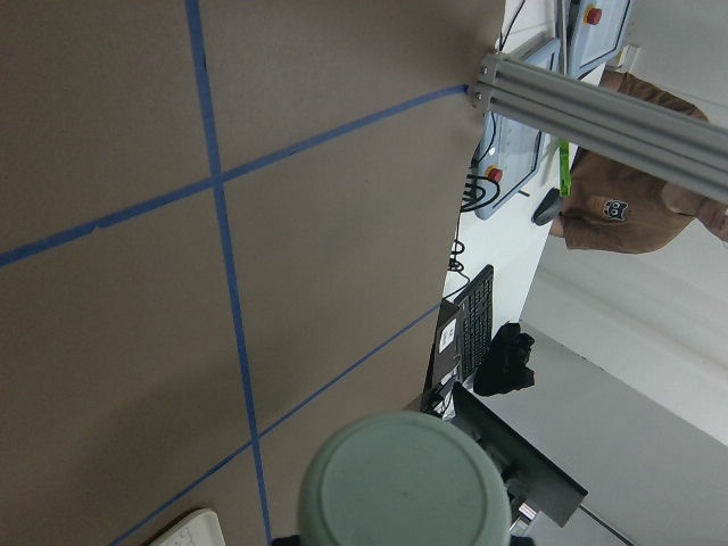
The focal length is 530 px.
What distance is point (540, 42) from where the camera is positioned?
0.935 meters

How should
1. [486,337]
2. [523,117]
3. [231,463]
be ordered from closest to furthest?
[523,117], [231,463], [486,337]

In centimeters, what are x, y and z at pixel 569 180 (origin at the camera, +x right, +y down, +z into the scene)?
(47.0, -21.8, 120.9)

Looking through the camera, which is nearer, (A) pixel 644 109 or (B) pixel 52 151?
(B) pixel 52 151

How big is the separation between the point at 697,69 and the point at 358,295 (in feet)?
7.239

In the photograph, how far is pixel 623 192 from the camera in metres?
1.555

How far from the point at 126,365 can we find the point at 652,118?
566 millimetres

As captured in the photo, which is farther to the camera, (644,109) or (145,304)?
(644,109)

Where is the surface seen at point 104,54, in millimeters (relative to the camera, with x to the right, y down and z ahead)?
(-164, -139, 331)

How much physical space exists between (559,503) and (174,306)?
3.135ft

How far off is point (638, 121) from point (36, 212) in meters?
0.553

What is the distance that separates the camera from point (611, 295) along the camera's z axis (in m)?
2.590

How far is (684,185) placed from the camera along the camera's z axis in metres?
0.541

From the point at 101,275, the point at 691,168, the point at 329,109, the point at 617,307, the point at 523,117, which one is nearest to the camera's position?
the point at 101,275

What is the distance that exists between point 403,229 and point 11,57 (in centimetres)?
47.9

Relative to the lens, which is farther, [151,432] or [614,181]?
[614,181]

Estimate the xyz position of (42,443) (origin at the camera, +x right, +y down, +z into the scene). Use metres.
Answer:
(-0.272, 0.142, 0.446)

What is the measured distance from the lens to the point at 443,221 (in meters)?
0.769

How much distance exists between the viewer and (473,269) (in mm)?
1222

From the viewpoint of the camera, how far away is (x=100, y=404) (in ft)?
1.544

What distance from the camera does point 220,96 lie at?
40.5cm

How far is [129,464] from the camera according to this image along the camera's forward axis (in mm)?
538

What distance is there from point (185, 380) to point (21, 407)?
0.499 feet
